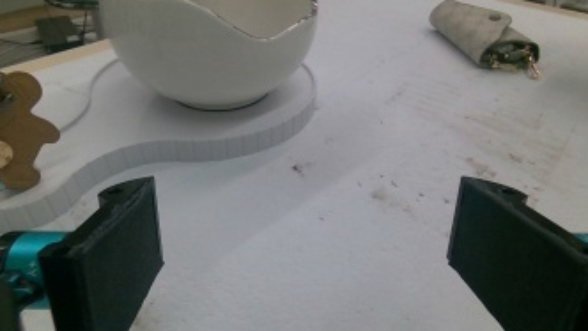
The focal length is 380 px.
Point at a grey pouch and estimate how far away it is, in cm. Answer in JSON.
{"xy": [473, 25], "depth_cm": 36.4}
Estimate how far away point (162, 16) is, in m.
0.192
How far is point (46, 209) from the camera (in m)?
0.192
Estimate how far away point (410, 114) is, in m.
0.289
